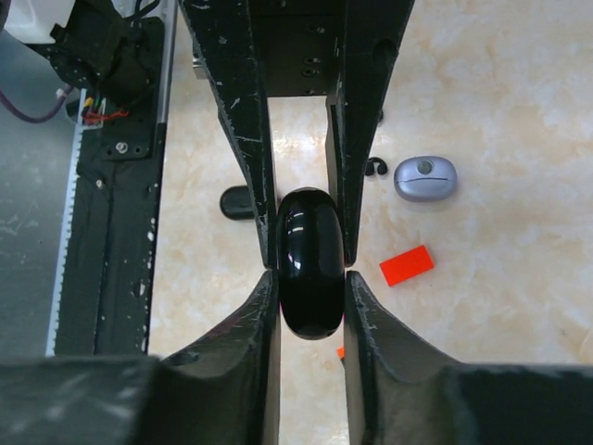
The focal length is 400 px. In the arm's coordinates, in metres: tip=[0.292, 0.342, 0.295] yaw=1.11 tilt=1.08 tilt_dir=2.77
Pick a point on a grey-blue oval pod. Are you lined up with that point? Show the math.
Grey-blue oval pod: pixel (426, 176)
Going straight down, the gripper lands at: (316, 280)
Error right in the picture: about 0.068 m
Error up in the picture: about 0.122 m
Picture right, in the arm's axes = (cos(yaw), sin(yaw)) = (cos(1.11), sin(1.11)) = (0.445, 0.896)
Picture up, in the arm's axes = (-sin(yaw), cos(yaw)) = (-0.896, 0.445)
Move = error right * picture right + error up * picture up = 0.068 * (0.445, 0.896) + 0.122 * (-0.896, 0.445) = (-0.079, 0.115) m
Target = tip + move = (0.292, 0.342) + (-0.079, 0.115) = (0.213, 0.457) m
Distance to move = sqrt((-0.079)^2 + 0.115^2) = 0.140 m
Lined up (within 0.02 m)? 0.140 >= 0.02, so no
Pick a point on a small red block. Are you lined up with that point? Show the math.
Small red block: pixel (412, 263)
Going straight down, the gripper lands at: (316, 280)
Error right in the picture: about 0.052 m
Error up in the picture: about 0.036 m
Picture right, in the arm's axes = (cos(yaw), sin(yaw)) = (cos(1.11), sin(1.11)) = (0.445, 0.896)
Picture up, in the arm's axes = (-sin(yaw), cos(yaw)) = (-0.896, 0.445)
Move = error right * picture right + error up * picture up = 0.052 * (0.445, 0.896) + 0.036 * (-0.896, 0.445) = (-0.009, 0.063) m
Target = tip + move = (0.292, 0.342) + (-0.009, 0.063) = (0.283, 0.405) m
Distance to move = sqrt((-0.009)^2 + 0.063^2) = 0.064 m
Lined up (within 0.02 m)? 0.064 >= 0.02, so no
